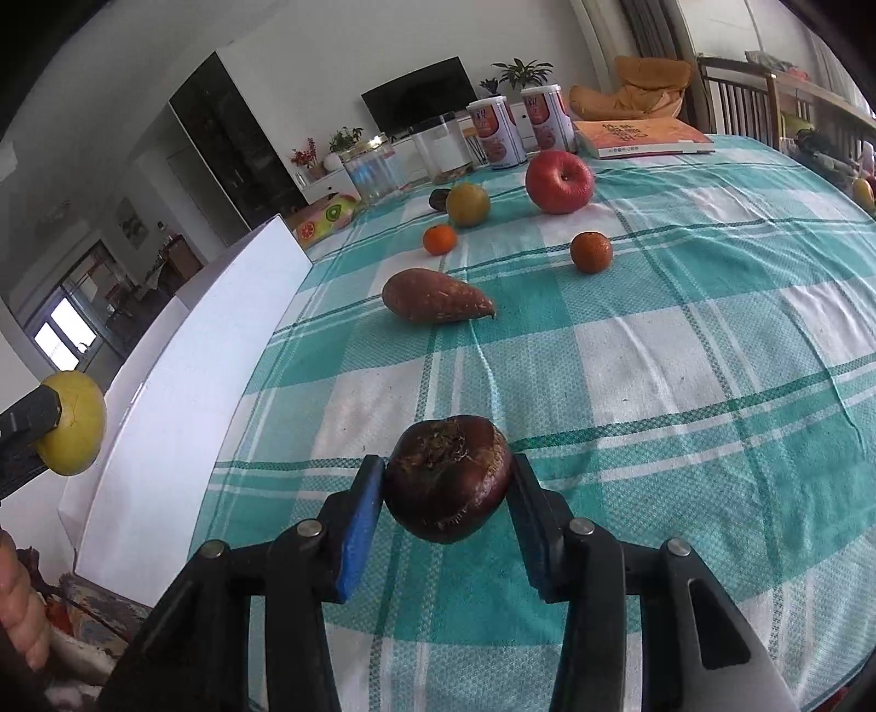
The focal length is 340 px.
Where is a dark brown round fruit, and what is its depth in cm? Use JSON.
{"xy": [448, 477], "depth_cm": 10.1}
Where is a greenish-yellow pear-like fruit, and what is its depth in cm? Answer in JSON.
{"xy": [467, 204], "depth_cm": 32.0}
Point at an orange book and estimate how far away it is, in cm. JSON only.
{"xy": [641, 137], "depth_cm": 33.8}
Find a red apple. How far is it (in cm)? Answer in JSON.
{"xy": [559, 181], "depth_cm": 26.1}
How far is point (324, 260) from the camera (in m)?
0.46
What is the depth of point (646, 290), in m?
0.19
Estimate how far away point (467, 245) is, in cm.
31.7
